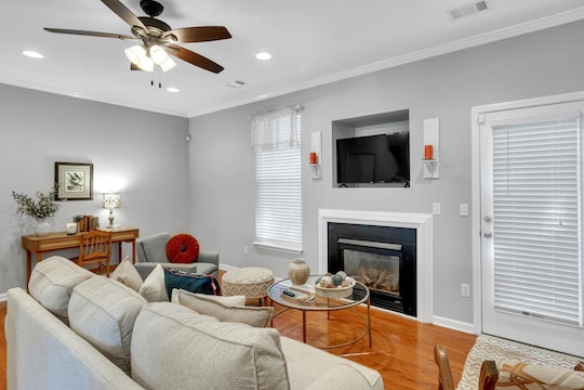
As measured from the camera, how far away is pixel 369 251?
364 cm

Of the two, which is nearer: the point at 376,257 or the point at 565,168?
the point at 565,168

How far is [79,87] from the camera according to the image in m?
4.36

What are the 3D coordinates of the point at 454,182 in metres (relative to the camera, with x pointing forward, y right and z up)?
(3.03, 1.56, 0.12)

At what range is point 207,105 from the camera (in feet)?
17.5

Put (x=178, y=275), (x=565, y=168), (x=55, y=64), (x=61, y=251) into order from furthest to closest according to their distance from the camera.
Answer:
(x=61, y=251) > (x=55, y=64) > (x=565, y=168) > (x=178, y=275)

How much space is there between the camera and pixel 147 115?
17.7 ft

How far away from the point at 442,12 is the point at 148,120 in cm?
460

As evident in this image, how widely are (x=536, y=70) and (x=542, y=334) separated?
218 centimetres

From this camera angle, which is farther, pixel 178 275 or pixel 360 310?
pixel 360 310

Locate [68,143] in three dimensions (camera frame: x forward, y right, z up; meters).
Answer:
(4.56, -3.07, 0.71)

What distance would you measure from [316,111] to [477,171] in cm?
200

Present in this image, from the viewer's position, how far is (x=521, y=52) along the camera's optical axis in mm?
2667

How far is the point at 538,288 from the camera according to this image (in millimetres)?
2620

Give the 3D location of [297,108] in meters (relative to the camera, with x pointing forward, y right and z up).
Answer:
(4.19, 0.08, 1.12)

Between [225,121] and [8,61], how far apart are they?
2619 millimetres

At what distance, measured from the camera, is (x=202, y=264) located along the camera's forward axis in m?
3.76

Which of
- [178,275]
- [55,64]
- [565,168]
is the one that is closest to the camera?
[178,275]

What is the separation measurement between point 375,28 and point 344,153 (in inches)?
58.5

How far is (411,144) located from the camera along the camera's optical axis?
3.32 metres

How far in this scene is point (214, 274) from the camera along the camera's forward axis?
3.87 metres

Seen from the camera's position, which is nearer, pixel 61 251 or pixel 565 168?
pixel 565 168

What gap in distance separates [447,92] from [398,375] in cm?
252
